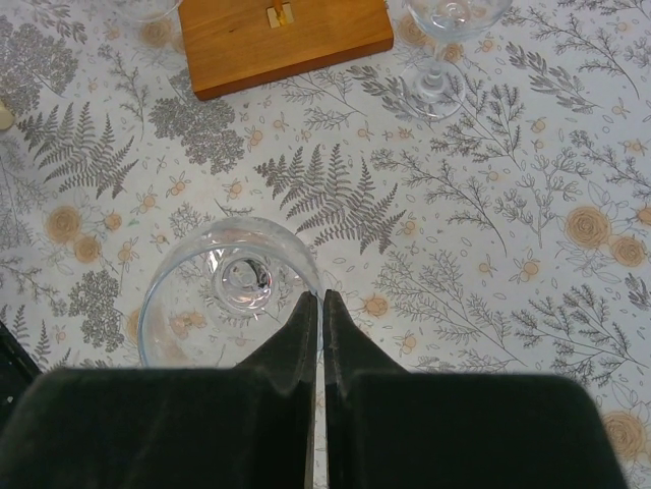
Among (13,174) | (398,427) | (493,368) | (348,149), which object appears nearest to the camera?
(398,427)

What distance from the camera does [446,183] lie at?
1.270 feet

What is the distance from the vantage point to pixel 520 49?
0.401 m

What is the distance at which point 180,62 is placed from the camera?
0.438m

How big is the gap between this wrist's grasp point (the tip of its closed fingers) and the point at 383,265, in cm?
23.9

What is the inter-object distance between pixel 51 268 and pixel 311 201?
11.15 inches

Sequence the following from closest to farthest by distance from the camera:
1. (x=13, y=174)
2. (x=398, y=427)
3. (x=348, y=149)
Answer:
(x=398, y=427) → (x=348, y=149) → (x=13, y=174)

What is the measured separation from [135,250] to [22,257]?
0.128m

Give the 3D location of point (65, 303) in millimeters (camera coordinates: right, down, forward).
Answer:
(-268, 56, 408)

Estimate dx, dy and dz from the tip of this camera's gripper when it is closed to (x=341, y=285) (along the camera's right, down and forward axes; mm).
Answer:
(16, 16, 233)

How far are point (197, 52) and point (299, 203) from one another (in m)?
0.194

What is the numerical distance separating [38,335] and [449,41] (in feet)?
1.540

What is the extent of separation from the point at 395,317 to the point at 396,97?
221mm

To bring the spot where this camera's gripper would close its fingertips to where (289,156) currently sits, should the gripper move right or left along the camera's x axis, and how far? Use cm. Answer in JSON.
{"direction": "left", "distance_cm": 3.6}

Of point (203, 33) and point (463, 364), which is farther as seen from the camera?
point (203, 33)

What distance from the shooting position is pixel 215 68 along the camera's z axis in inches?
16.13

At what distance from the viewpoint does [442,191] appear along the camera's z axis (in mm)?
386

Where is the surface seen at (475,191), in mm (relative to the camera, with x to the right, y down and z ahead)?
(144, -56, 383)

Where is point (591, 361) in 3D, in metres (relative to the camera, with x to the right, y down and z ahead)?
(0.235, 0.099, 0.349)

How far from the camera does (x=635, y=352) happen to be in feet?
1.138

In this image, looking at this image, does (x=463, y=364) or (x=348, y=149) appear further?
(x=348, y=149)

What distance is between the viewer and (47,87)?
452mm

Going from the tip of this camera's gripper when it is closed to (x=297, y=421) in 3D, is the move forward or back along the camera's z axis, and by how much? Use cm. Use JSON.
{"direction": "back", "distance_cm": 10.2}

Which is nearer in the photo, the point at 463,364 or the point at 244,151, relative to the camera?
the point at 463,364

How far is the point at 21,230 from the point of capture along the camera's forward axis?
0.426 metres

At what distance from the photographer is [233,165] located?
0.413 metres

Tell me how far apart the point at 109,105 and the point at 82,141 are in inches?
1.92
